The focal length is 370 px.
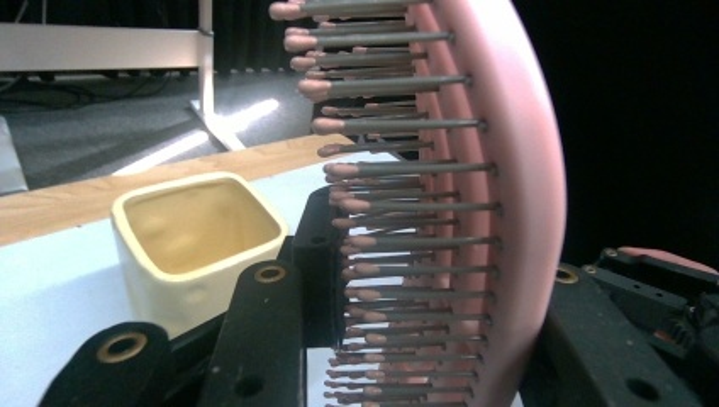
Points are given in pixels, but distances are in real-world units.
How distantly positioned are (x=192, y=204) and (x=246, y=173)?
0.782 ft

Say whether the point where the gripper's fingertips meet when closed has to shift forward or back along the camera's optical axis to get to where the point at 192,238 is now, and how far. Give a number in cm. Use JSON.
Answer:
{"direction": "forward", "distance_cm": 15.3}

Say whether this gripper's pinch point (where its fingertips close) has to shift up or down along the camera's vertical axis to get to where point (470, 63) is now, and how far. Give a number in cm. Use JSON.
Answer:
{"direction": "up", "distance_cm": 2.9}

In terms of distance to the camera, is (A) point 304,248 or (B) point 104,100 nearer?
(A) point 304,248

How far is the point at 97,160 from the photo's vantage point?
1.356 m

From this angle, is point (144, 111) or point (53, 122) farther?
point (144, 111)

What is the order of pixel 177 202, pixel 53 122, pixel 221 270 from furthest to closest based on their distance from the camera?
1. pixel 53 122
2. pixel 177 202
3. pixel 221 270

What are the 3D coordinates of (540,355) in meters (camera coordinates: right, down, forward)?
(0.033, 0.028, 0.067)

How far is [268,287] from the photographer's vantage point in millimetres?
71

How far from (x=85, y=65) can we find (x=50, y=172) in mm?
426

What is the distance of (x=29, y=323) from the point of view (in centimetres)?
25.3

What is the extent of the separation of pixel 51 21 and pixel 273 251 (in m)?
1.793

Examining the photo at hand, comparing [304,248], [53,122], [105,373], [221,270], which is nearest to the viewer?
[105,373]

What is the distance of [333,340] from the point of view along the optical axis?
0.273 feet

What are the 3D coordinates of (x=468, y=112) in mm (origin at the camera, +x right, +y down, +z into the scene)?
(18, -15, 60)

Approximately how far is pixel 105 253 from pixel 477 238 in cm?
34.5

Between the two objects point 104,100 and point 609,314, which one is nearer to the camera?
point 609,314

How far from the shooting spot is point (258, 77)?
2319 millimetres

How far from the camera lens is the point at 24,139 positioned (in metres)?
1.337

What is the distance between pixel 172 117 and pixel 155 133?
159 mm

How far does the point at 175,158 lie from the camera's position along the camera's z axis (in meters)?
1.476

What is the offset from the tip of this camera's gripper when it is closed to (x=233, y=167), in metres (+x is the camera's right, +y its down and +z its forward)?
(-0.178, -0.057, 0.378)

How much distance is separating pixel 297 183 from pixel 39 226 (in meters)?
0.256

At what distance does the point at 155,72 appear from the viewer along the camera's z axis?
196.1 cm

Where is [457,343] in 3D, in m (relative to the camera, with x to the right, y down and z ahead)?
(0.019, 0.027, 0.071)

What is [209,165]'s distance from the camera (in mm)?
482

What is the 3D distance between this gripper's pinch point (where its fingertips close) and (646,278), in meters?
0.194
